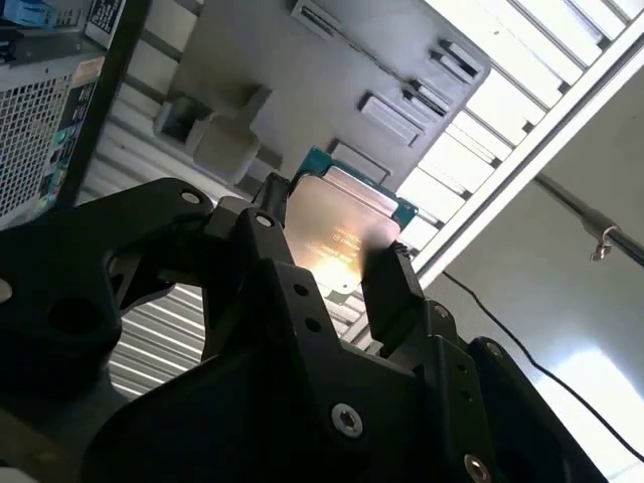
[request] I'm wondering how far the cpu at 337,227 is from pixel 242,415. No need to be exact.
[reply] 84 millimeters
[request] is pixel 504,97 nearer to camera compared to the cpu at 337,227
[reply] No
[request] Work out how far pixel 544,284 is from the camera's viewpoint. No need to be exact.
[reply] 1420 millimeters
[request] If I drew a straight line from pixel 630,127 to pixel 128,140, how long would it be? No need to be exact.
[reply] 1401 millimeters
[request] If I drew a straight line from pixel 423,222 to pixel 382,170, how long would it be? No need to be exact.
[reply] 80 millimeters
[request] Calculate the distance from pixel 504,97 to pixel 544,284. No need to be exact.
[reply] 1287 millimeters
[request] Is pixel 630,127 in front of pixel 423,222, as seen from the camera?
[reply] No
